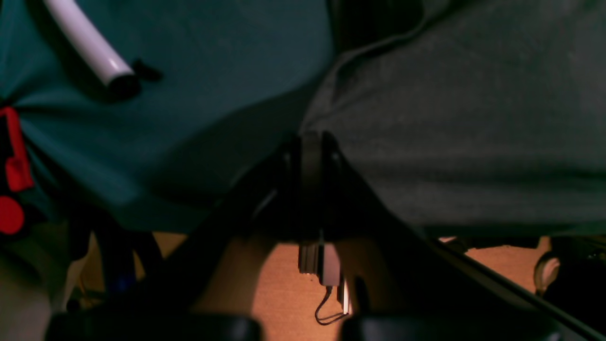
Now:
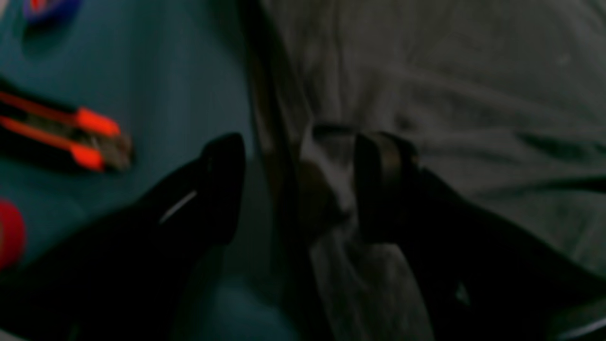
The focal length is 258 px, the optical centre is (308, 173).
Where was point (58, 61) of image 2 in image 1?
out of view
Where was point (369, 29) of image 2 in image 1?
out of view
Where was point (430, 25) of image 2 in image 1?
out of view
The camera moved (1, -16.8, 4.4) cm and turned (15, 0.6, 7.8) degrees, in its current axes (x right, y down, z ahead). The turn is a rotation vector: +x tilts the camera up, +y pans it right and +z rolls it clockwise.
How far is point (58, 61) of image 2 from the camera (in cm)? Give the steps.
Same point in image 1: out of view, so can't triangulate
Estimated depth ≈ 18.0 cm
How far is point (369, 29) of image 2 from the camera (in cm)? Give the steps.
Same point in image 1: out of view, so can't triangulate
Estimated depth ≈ 18.2 cm
